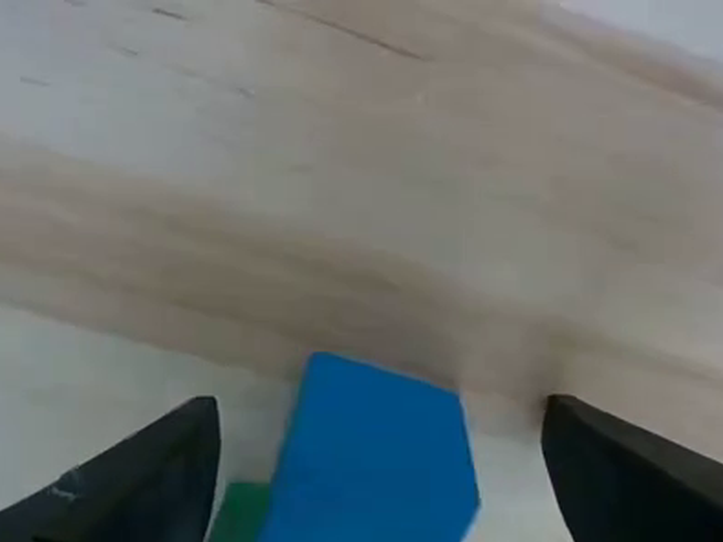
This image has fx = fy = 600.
**To line the hand up with the blue block, how far left or right, and how far up or down? A rough figure will do.**
Shift it 5 mm to the left and 1 mm down.

**For this image, determine the depth of the blue block. A rough figure will do.**
The depth is 95 mm.

